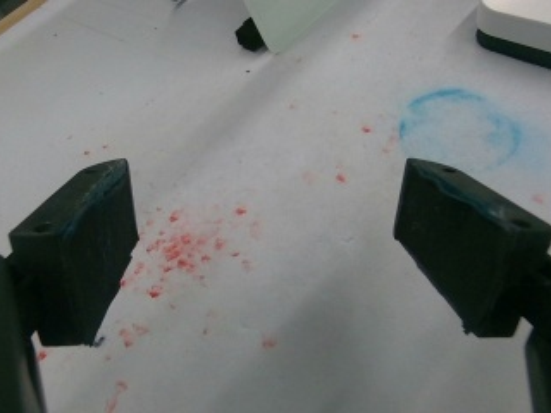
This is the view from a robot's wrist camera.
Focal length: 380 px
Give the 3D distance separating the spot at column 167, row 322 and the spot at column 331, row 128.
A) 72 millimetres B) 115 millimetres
B)
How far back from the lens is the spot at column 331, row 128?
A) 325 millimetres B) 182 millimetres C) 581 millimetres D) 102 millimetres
B)
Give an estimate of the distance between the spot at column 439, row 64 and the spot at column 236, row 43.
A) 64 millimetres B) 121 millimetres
B)
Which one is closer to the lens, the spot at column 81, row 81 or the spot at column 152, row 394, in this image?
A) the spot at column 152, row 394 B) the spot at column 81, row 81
A)
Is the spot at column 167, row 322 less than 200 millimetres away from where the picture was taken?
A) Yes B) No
A)
